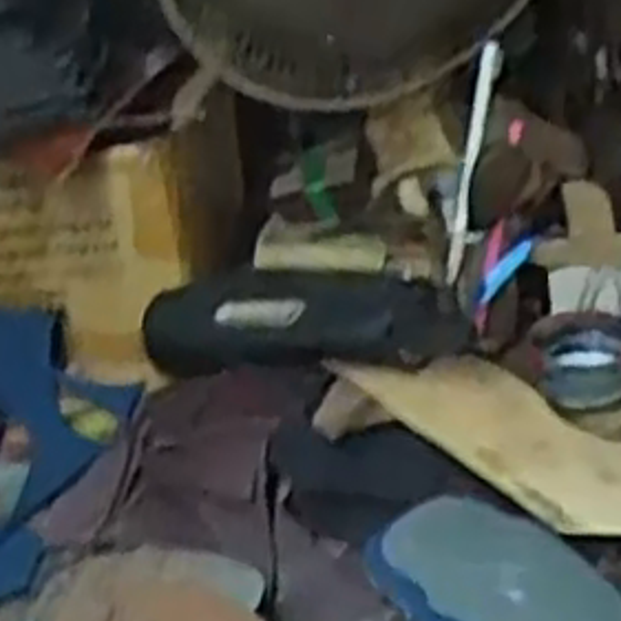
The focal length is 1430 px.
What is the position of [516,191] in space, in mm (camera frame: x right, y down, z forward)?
(144, -84, 1000)

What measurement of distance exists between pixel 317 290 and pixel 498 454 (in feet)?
0.575

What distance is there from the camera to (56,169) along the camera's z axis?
981mm

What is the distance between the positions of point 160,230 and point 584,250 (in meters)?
0.311

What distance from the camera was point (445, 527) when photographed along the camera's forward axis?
845mm

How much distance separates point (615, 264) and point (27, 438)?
449 millimetres

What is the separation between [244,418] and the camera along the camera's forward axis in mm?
915

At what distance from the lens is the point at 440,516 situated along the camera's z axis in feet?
2.787

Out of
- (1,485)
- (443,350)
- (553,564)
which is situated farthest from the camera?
(1,485)

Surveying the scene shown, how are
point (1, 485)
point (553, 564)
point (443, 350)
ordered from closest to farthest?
point (553, 564) < point (443, 350) < point (1, 485)

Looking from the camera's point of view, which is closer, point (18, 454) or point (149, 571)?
point (149, 571)

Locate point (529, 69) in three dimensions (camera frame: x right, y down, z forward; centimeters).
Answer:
(20.7, -22.7, 134.9)

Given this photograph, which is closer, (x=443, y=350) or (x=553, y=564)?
(x=553, y=564)

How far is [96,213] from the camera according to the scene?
40.98 inches

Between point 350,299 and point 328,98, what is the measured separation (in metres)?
0.181

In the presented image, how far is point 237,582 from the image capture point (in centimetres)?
84.7

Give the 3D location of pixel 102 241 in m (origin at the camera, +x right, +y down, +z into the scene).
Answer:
(-0.149, -0.049, 1.048)

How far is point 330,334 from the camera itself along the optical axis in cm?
95.1

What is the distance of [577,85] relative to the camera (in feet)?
4.614

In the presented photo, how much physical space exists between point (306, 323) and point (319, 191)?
0.777 feet

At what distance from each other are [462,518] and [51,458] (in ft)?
1.146

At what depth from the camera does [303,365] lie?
95.3 centimetres
